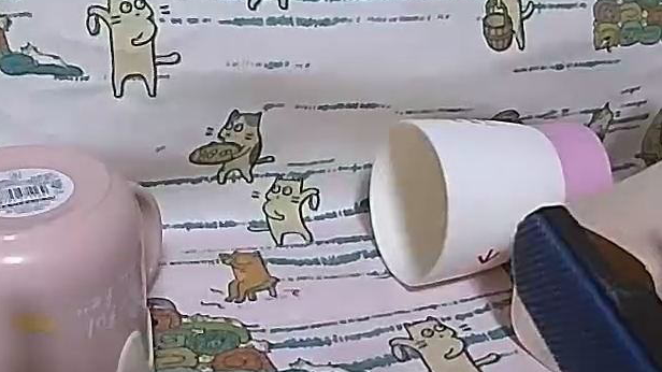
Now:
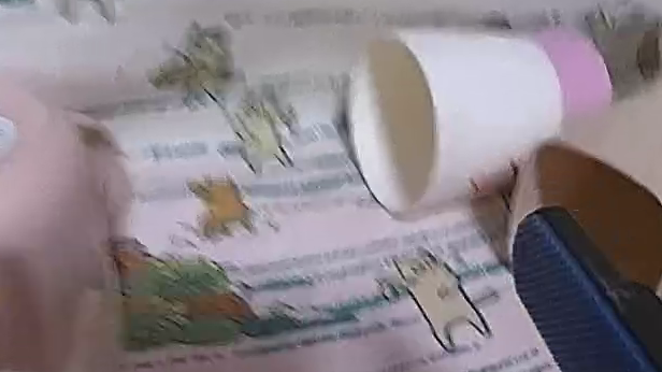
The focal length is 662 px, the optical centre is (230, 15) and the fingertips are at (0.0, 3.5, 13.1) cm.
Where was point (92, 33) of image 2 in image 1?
[139, 111]
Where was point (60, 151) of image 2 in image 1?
[114, 205]
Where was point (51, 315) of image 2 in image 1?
[92, 355]
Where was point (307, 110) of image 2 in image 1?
[331, 193]
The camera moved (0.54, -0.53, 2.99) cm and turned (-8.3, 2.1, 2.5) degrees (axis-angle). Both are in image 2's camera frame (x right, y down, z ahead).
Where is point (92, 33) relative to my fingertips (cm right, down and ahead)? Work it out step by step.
In image 1: (139, 111)
Lens distortion: small
Without the rotation = (139, 111) rotated by (8.3, -2.1, -2.5) degrees = (117, 19)
Shift in x = 117 − 92 = 25 px
Pixels from centre = 117 − 230 = -113 px
Depth = (focal length × move right − pixels from centre × move ahead) / shift = (662 × 0.54 − (-113) × 2.99) / 25 = (357.48 − (-337.87)) / 25 = 695.35 / 25 = 27.8 cm
Right of the camera = (x − centre x) × depth / focal length = (92 − 230) × 27.8 / 662 = -5.8 cm
Down from the camera = (y − centre y) × depth / focal length = (33 − 15) × 27.8 / 662 = 0.8 cm
Offset = (right, down, depth) − fingertips = (-5.8, 0.8, 27.8) − (0.0, 3.5, 13.1) = (-5.8, -2.7, 14.7) cm
If I closed now, would that point be between the fingertips? no
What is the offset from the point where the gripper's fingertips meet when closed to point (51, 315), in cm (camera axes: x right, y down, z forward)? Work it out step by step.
In image 1: (92, 355)
Lens distortion: too large to triangulate
Estimated depth ≈ 16.8 cm
Right of the camera ≈ -5.1 cm
Down from the camera ≈ 8.4 cm
Offset = (right, down, depth) − fingertips = (-5.1, 8.4, 16.8) − (0.0, 3.5, 13.1) = (-5.1, 4.9, 3.7) cm
If I closed now, would that point be between the fingertips? no
